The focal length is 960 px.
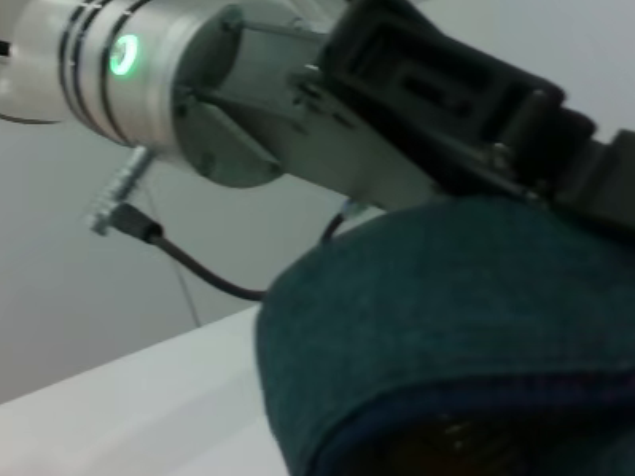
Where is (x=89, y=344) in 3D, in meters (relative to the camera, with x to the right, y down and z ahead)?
(-0.313, 0.147, 1.326)

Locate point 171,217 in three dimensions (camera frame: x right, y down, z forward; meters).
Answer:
(-0.198, -0.028, 1.297)

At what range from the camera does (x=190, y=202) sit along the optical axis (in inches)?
50.84

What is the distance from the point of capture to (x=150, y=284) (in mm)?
1313

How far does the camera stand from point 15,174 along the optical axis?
1.227m

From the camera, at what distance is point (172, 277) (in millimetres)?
1317

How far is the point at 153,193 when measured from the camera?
128.3 centimetres

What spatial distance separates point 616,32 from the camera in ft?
2.298

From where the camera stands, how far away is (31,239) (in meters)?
1.262

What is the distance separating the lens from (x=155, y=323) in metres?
1.334

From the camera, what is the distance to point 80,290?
4.261 ft

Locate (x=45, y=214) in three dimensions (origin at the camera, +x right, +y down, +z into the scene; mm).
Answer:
(-356, -31, 1253)
